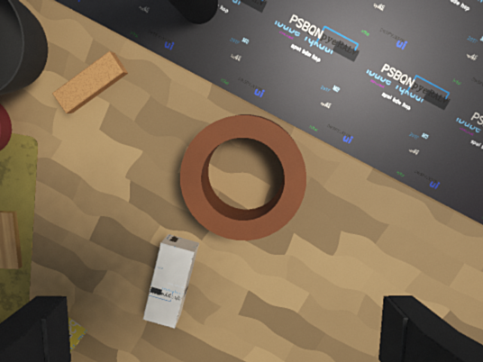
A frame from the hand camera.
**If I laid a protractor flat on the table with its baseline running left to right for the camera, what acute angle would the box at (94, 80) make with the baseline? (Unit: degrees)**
33

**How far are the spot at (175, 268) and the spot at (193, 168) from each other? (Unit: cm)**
11

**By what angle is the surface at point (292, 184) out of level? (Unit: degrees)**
0

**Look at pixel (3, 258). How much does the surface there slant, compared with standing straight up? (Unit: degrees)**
90

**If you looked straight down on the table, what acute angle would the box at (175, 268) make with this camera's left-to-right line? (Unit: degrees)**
75

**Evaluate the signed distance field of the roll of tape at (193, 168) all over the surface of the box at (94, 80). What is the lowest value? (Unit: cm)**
9

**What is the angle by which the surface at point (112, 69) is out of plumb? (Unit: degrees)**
90

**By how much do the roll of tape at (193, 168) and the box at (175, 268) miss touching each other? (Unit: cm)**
3

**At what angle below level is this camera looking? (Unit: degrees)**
80

